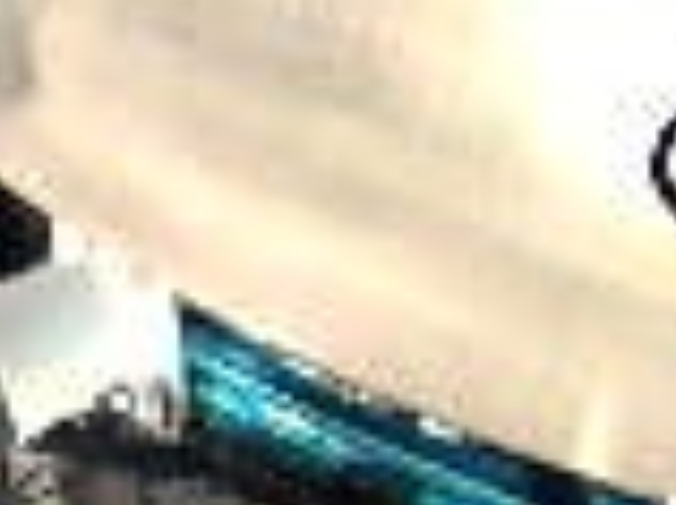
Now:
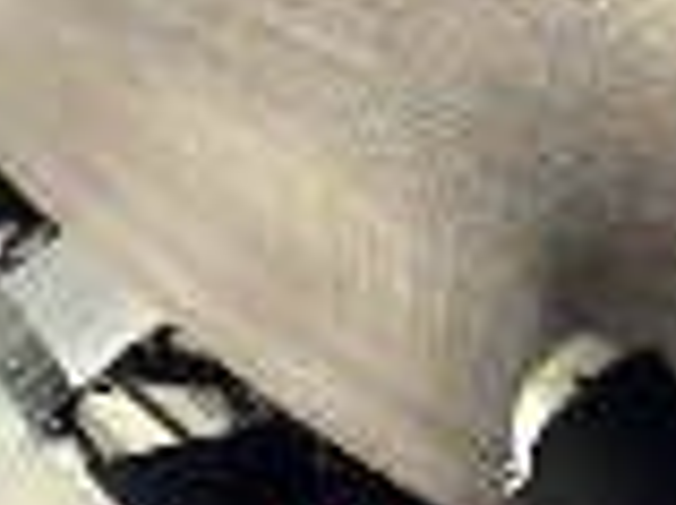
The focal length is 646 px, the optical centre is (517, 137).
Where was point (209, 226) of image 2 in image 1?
[348, 113]
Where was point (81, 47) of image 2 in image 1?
out of view
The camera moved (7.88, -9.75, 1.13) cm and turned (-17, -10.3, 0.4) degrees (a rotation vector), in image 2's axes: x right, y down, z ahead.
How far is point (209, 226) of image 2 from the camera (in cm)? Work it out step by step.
Match in image 1: (348, 113)
Lens distortion: too large to triangulate
Depth by eye ≈ 19.2 cm
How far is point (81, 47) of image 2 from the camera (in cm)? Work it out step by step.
Match in image 1: out of view, so can't triangulate
Depth by eye ≈ 18.2 cm
